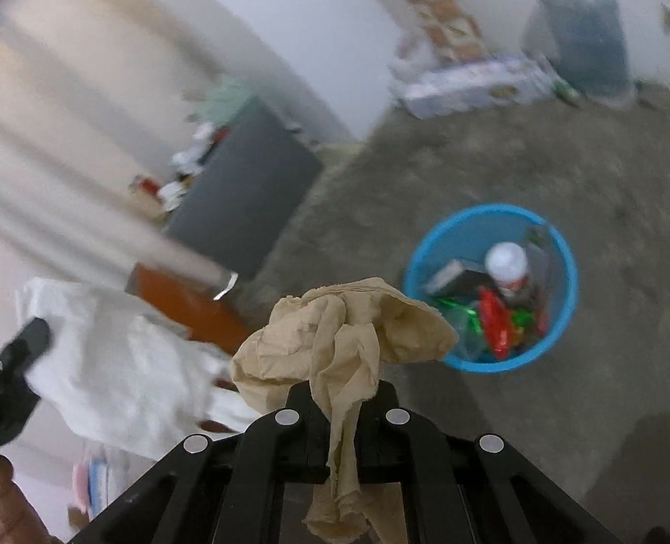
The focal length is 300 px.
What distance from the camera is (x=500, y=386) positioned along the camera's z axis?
45.6cm

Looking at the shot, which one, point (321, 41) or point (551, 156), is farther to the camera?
point (321, 41)

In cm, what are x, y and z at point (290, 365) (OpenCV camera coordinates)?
(-1.7, 3.5, 10.7)

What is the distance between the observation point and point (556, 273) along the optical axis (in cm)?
32.4

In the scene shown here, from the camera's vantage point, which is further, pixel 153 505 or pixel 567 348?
pixel 567 348

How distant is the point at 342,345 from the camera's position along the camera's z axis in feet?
0.306

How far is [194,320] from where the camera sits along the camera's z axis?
2.488ft

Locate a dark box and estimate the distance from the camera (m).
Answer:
(459, 278), 0.396 m

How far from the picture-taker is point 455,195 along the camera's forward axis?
2.334 ft

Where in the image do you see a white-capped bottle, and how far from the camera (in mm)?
[508, 263], 314 mm

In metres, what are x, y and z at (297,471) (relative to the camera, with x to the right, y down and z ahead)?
(-0.010, 0.050, 0.063)

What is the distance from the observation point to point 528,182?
58.8 centimetres

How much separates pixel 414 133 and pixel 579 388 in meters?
0.898

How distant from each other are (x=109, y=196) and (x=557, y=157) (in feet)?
4.648

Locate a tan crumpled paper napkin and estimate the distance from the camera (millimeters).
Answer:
[338,326], 99 millimeters

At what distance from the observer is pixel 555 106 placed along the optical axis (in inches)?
24.04

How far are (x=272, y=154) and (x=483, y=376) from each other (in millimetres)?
942

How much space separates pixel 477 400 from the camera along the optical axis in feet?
1.543

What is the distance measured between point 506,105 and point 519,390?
32.80 inches

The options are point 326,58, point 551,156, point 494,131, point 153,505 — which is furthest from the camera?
point 326,58
